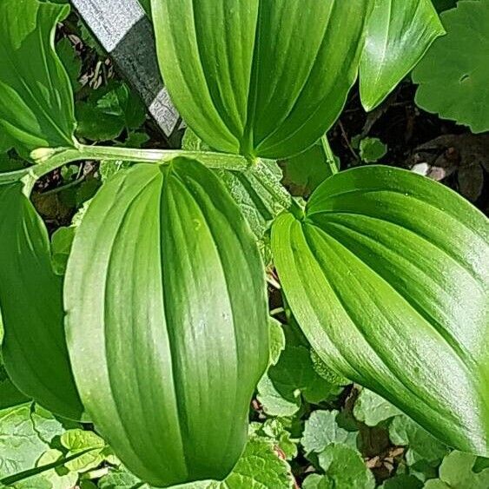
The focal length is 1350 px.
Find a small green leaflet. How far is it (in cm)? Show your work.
Position in the image: (168, 320)
Opposite edges: (158, 166), (179, 481)
Span in pixels = sqrt((179 - 158)^2 + (481 - 166)^2) = 316 px
Real span: about 10.5 cm
Depth = focal length * real span / span in pixels = 1350 * 10.5 / 316 = 44.9 cm
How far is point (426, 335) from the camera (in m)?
0.471
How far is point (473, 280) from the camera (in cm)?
47.2
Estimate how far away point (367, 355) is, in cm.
47.1
